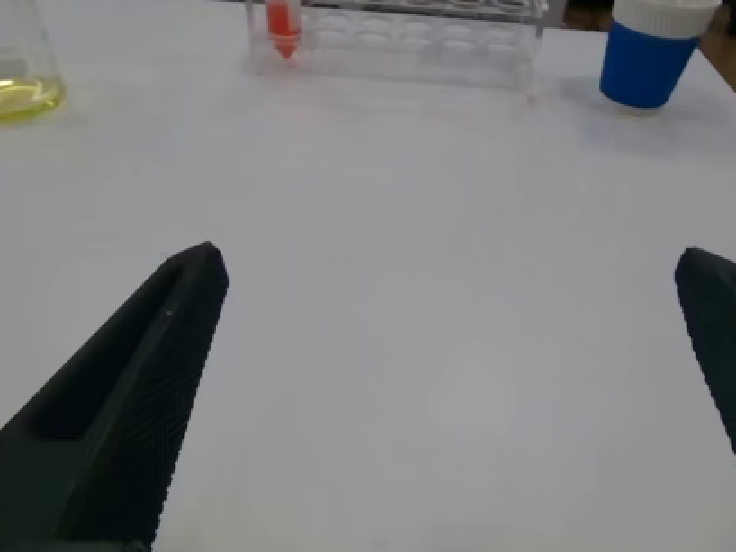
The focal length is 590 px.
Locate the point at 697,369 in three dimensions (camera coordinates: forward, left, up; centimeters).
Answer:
(28.3, -16.7, -4.7)

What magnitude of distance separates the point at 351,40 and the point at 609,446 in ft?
1.289

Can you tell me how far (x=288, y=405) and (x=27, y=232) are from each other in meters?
0.198

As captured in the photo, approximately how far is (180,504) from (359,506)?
0.070 metres

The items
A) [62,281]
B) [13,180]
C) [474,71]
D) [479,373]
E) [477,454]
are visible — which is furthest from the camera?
[474,71]

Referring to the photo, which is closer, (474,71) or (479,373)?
(479,373)

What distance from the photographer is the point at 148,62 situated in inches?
20.44

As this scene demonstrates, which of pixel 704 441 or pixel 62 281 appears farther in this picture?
pixel 62 281

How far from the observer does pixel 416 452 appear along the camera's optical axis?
25.0 centimetres

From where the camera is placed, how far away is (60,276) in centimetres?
32.3

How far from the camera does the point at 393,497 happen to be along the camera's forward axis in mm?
235

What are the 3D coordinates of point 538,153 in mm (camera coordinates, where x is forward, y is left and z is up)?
(429, -127, 91)

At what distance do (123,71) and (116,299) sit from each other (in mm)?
274

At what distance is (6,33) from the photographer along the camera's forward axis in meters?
0.396

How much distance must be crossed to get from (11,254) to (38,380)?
9.8cm

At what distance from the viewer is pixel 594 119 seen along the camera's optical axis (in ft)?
1.535

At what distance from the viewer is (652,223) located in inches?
14.58

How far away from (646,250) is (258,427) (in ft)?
0.829

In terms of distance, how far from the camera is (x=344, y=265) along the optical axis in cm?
33.5

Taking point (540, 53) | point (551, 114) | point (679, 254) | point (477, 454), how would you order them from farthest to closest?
1. point (540, 53)
2. point (551, 114)
3. point (679, 254)
4. point (477, 454)

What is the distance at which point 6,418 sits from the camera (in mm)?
259

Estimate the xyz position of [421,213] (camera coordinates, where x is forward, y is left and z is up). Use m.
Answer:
(0.372, -0.035, 0.040)

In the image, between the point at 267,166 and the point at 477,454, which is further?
the point at 267,166
